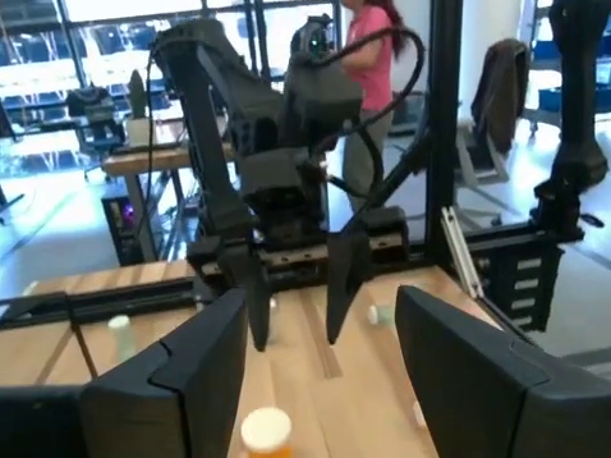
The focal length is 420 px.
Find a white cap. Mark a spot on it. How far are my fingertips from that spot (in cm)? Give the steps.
Where the fingertips would meet: at (321, 306), depth ≈ 11.0 cm
White cap: at (266, 426), depth ≈ 37.4 cm
Ahead = object depth - fingertip depth = 37.4 - 11.0 = 26.4 cm
Right of the fingertips ≈ -2.5 cm
Down from the fingertips ≈ 15.5 cm
Total distance = √(ahead² + right² + down²) = √(26.4² + (-2.5)² + 15.5²) = 30.7 cm
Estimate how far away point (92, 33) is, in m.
3.375
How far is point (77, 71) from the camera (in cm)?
347.2
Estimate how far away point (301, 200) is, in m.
0.325
